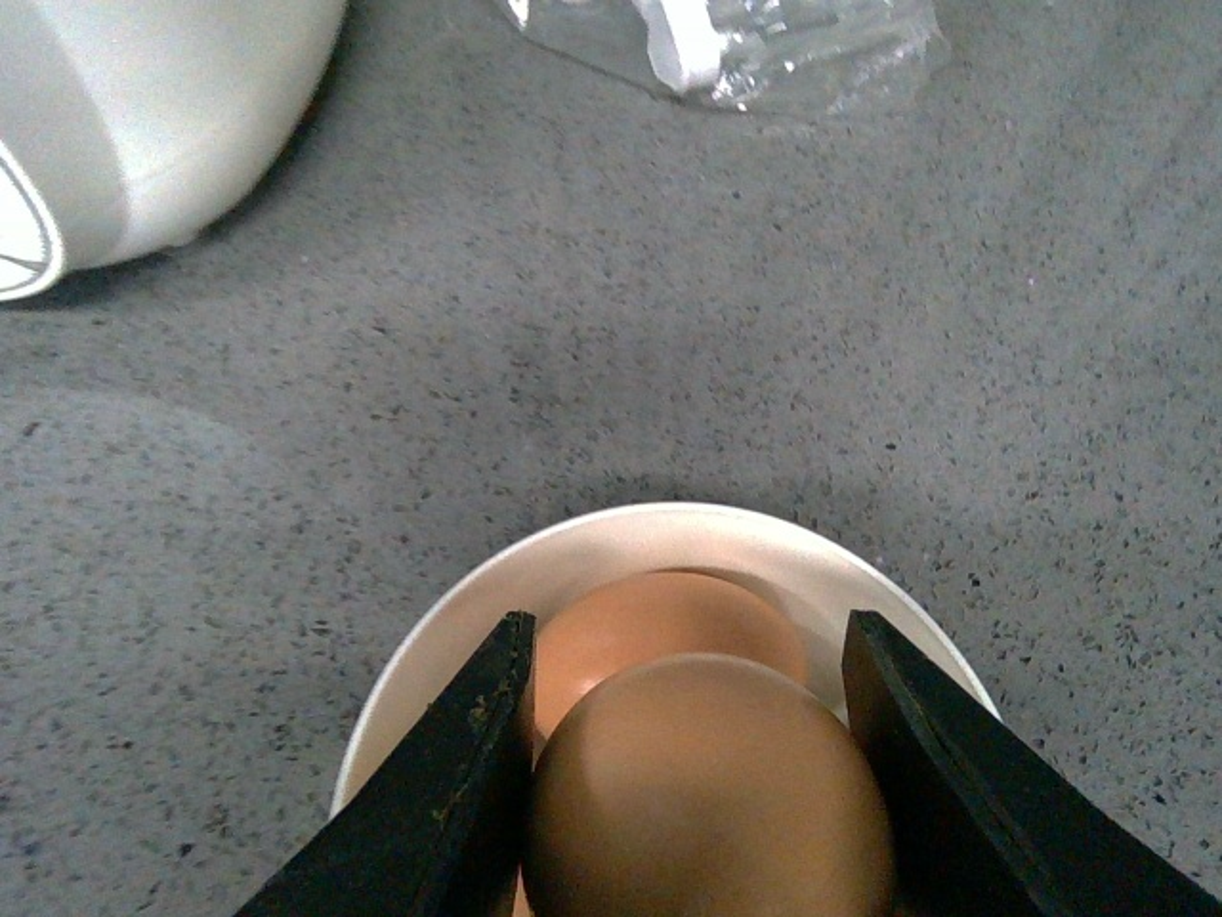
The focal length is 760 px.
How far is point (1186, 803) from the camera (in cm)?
16.6
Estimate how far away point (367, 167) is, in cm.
27.0
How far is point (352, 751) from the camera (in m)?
0.13
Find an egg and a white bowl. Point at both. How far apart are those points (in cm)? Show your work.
Egg: pixel (701, 788), depth ≈ 7.7 cm
White bowl: pixel (783, 562), depth ≈ 15.0 cm
Offset across the image ≈ 2.8 cm
Depth offset = 15.0 - 7.7 = 7.3 cm
Distance = √(offset across the image² + depth offset²) = √(2.8² + 7.3²) = 7.8 cm
